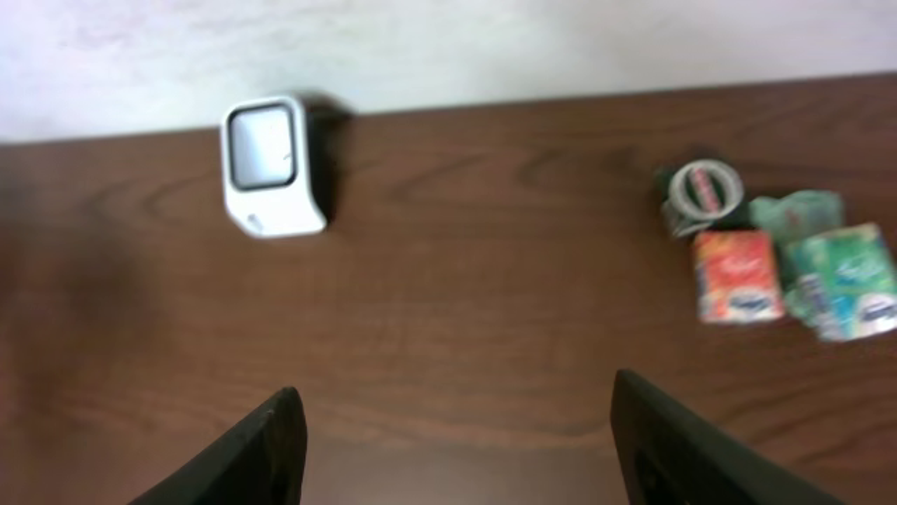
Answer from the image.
Suppose I rotate this shot 90° counterclockwise to make it portrait. Will the white scanner near (274, 167) sit lower or higher in the frame than the tape roll near (707, 190)?
Answer: Lower.
Quick one: tapping the white scanner near (274, 167) to move it nearer the tape roll near (707, 190). right or left side, as seen in the image?
Answer: Left.
If this photo were flipped horizontally, which side would the orange box near (736, 274) be on, left or right?
Answer: Left.
